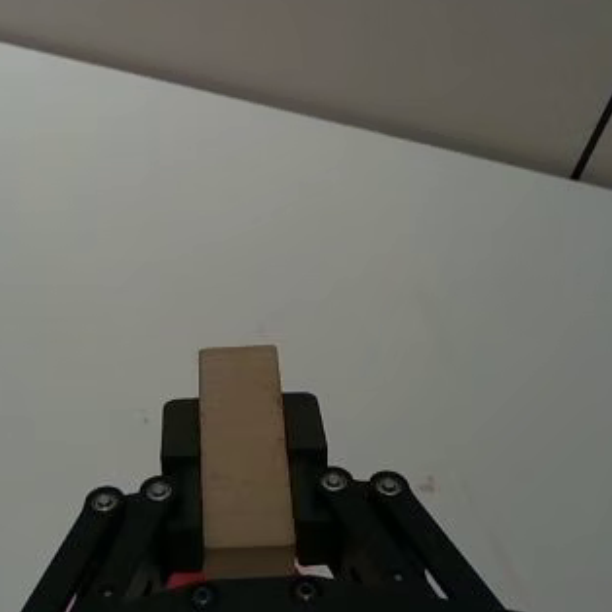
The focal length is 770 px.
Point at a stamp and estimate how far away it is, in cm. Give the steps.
Location: (242, 455)
Endpoints: (201, 462), (287, 459)
Span in the image = √((287 − 201)² + (462 − 459)²) = 86 px
True span ≈ 1.7 cm
Depth = focal length × true span / span in the image = 770 × 1.7 / 86 = 15.2 cm
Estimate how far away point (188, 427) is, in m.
0.156
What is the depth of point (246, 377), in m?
0.160
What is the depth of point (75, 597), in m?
0.121
